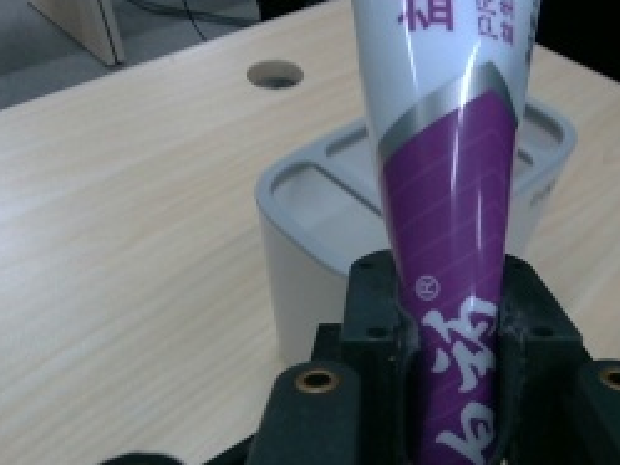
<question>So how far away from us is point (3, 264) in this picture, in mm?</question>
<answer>~334mm</answer>
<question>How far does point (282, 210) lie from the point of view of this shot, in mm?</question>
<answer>~204mm</answer>
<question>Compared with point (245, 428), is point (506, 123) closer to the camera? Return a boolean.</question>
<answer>true</answer>
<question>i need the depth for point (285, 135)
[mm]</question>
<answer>~427mm</answer>
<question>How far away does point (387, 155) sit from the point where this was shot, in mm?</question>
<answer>~89mm</answer>
